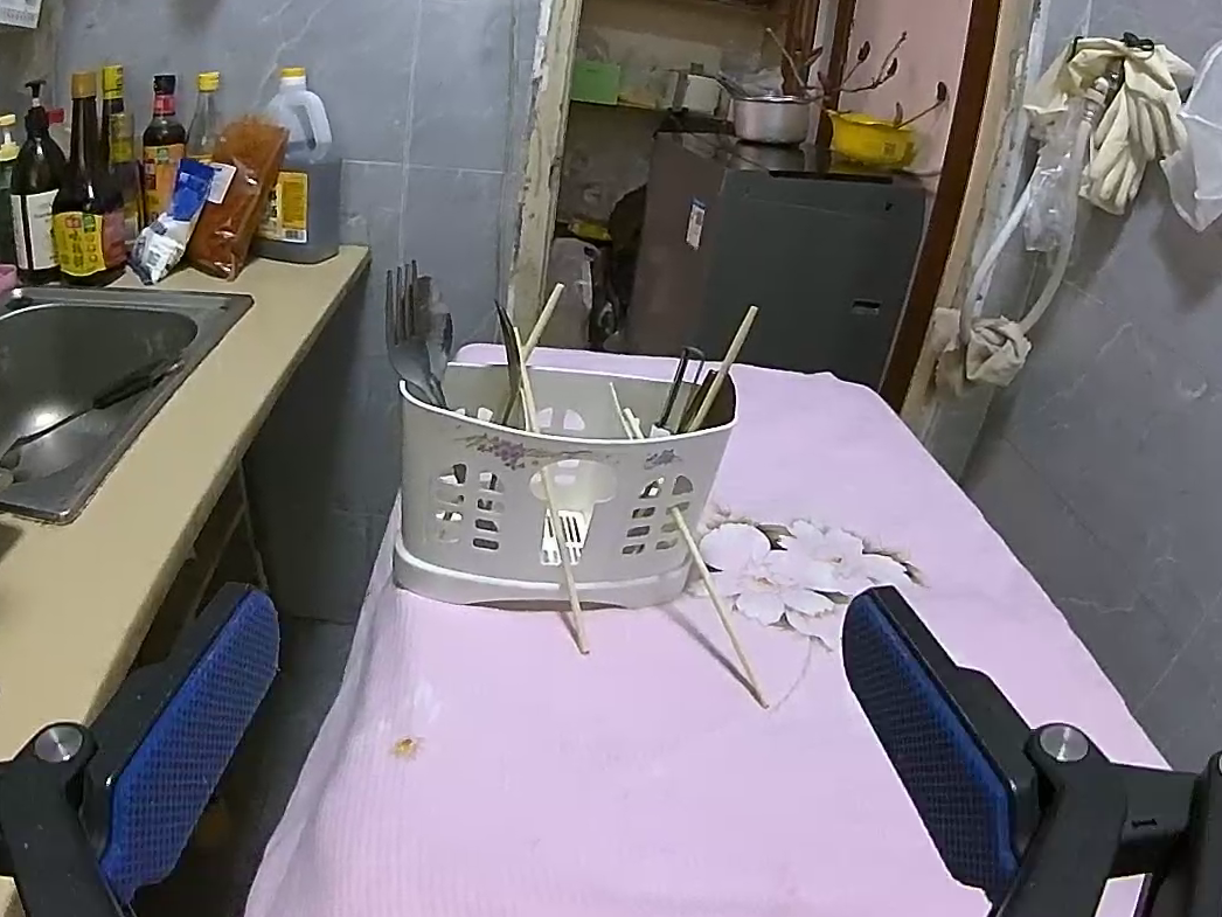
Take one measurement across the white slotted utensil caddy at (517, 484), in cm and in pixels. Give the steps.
True size ≈ 17.6 cm
Opposite edges: (402, 480), (709, 492)
Apparent size = √((709 − 402)² + (492 − 480)²) = 307 px
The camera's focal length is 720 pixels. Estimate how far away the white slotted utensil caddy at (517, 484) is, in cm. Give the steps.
Distance from the camera = focal length × true size ÷ apparent size = 720 × 17.6 ÷ 307 = 41.3 cm
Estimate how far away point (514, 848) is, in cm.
27.3
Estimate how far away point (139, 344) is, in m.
0.732
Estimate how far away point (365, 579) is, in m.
1.260
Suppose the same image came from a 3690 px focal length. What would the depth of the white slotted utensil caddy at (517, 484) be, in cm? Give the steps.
Distance from the camera = focal length × true size ÷ apparent size = 3690 × 17.6 ÷ 307 = 211.5 cm
